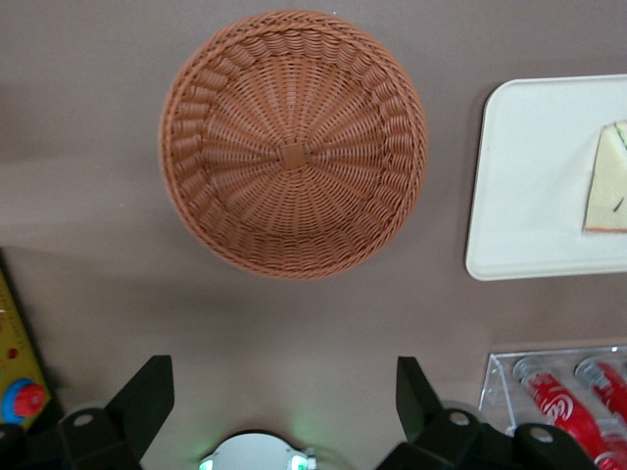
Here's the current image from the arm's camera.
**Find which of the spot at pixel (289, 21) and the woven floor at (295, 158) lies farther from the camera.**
The woven floor at (295, 158)

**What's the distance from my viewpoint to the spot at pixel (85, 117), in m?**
0.44 metres

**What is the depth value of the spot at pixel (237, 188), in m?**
0.47 metres

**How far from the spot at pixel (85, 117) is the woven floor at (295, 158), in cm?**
25 centimetres

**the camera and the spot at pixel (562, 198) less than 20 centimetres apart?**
No

